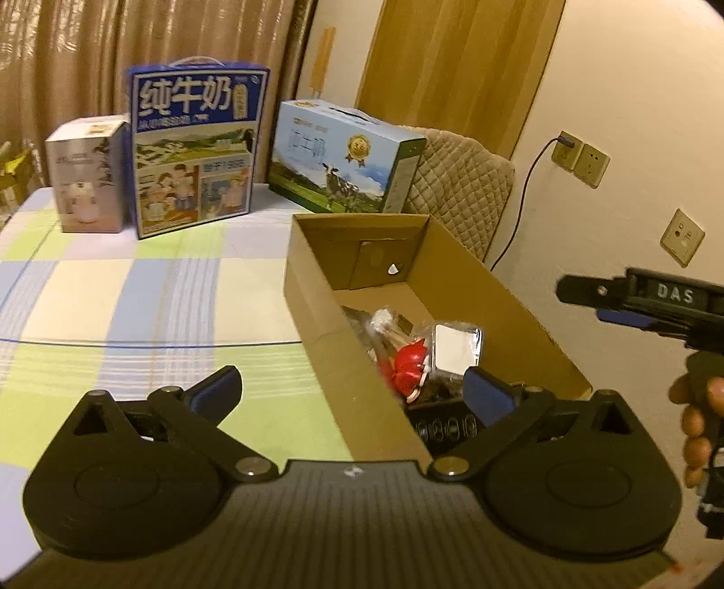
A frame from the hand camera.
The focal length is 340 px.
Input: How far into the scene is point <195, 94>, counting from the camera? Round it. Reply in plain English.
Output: From the lens, point <195, 94> is about 39 cm away.
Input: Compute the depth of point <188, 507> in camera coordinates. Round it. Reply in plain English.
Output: The image puts point <188, 507> at a depth of 4 cm.
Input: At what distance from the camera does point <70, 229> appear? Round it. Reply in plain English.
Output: The depth of point <70, 229> is 44 cm.
